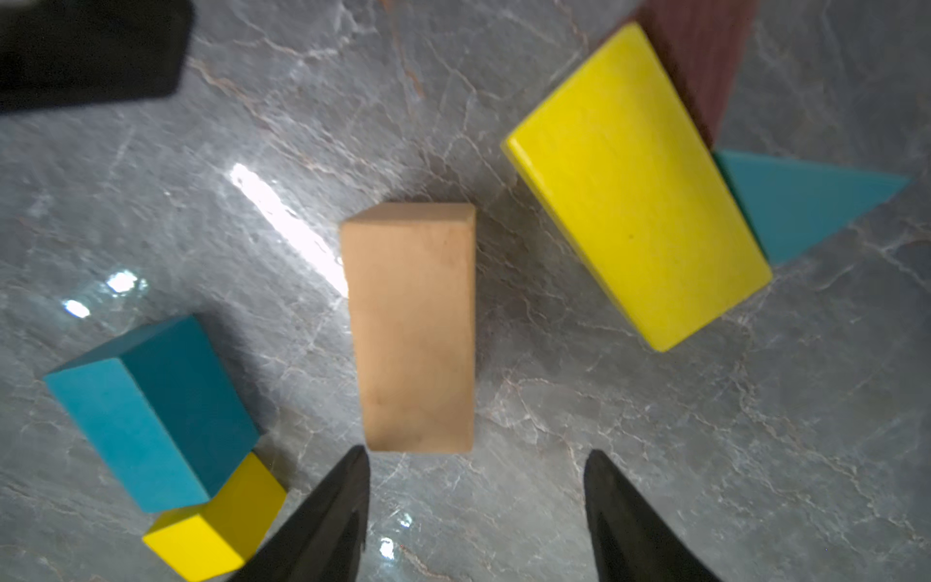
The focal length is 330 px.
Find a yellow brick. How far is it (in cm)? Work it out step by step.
Location: (609, 154)
Edge pixels: (566, 80), (723, 311)
Size in pixels = √((723 - 566)² + (311 - 80)²) = 279 px
True size ≈ 5.9 cm
Depth = focal length × true size / size in pixels = 330 × 5.9 / 279 = 7.0 cm
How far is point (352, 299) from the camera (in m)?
0.074
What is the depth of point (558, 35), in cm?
8.3
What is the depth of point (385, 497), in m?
0.134
